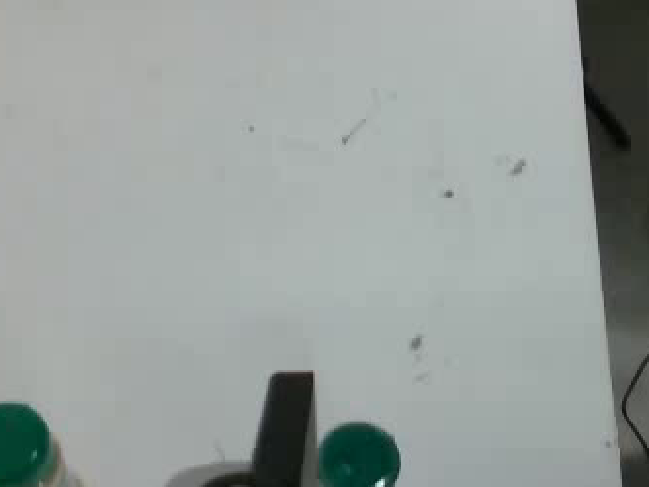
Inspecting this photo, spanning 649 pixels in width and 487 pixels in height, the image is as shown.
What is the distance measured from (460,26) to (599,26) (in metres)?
0.77

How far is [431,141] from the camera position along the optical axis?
2.329 feet

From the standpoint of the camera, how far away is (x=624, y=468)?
47.03 inches

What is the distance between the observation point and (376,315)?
0.65m

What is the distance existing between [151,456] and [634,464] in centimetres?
72.1

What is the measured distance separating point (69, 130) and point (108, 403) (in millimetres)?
176

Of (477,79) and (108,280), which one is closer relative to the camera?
(108,280)

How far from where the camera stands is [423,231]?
0.68 metres

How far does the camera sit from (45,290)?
2.161 feet

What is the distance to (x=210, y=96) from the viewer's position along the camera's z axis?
723 millimetres

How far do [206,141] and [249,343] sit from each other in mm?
134

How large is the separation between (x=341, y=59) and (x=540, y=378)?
239 millimetres

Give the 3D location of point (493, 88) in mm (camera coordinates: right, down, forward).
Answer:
(105, -96, 730)

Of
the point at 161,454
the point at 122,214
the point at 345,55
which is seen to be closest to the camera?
the point at 161,454

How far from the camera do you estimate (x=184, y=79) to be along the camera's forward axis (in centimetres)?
72.9

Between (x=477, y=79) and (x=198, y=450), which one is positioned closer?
(x=198, y=450)

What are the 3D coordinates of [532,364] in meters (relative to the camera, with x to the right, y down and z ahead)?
(0.114, 0.066, 0.640)

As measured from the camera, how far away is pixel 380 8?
0.76 meters

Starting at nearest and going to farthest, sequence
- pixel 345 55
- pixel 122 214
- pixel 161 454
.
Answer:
pixel 161 454, pixel 122 214, pixel 345 55

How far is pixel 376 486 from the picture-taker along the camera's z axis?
0.50 m

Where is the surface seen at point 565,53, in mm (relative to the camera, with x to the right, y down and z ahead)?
(152, -120, 743)

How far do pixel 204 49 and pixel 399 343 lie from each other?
229mm
